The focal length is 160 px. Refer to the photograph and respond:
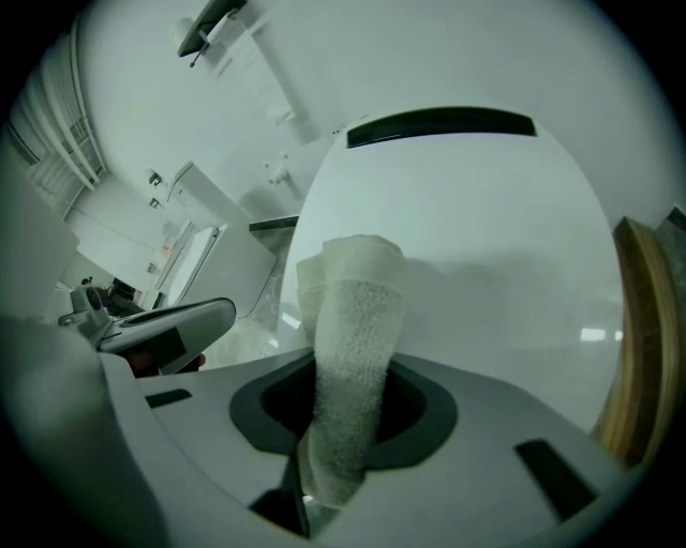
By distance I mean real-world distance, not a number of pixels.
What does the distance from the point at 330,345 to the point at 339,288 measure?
29 millimetres

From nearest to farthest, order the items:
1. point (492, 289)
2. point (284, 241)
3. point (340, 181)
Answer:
point (492, 289) → point (340, 181) → point (284, 241)

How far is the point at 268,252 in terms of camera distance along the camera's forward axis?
0.924 m

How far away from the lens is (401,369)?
0.069m

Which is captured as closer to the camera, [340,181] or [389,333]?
[389,333]

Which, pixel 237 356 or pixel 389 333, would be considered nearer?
pixel 389 333

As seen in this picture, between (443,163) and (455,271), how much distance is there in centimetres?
13.3

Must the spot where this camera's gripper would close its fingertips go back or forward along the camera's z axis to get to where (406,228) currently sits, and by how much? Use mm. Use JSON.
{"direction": "forward", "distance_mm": 40}

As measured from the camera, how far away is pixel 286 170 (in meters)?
0.684

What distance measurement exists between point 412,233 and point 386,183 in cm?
7.7

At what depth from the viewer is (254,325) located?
32.26 inches

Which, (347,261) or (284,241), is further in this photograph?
(284,241)

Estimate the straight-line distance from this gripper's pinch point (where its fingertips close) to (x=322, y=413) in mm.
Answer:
44

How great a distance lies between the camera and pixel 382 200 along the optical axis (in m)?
0.169

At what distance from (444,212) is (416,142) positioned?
0.127 metres

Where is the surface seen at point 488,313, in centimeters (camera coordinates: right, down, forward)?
(10.7, 3.2, 9.6)

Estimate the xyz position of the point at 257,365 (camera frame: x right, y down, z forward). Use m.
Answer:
(-0.043, 0.047, 0.067)

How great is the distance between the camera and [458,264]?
117mm

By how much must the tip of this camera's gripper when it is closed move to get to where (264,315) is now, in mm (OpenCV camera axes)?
(-439, 194, 722)

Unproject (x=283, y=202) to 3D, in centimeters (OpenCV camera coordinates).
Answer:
(-37.6, -41.9, 92.0)

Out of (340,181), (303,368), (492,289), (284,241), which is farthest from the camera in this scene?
(284,241)

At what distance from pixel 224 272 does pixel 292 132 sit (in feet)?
2.271

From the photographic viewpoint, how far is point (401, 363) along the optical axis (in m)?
0.075

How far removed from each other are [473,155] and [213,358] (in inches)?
57.66

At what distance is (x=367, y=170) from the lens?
7.71 inches

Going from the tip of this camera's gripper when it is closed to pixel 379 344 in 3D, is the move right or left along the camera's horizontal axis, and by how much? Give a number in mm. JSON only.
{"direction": "right", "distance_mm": 23}

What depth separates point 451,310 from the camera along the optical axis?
0.357 feet
